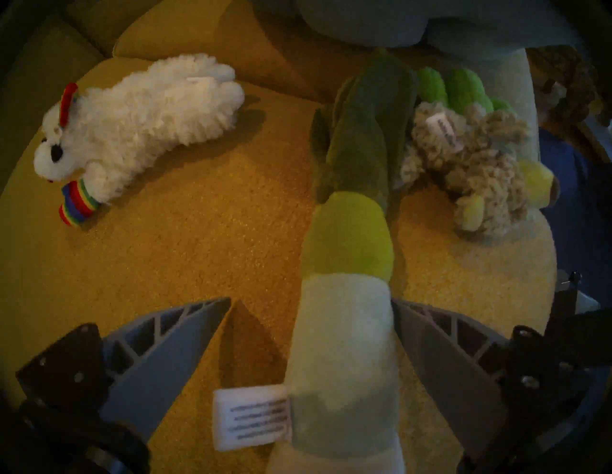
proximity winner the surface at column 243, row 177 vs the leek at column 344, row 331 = the leek at column 344, row 331
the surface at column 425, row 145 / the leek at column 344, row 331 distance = 116 mm
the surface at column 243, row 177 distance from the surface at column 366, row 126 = 87 mm
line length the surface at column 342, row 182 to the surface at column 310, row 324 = 64 mm
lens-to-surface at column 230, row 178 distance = 158 mm
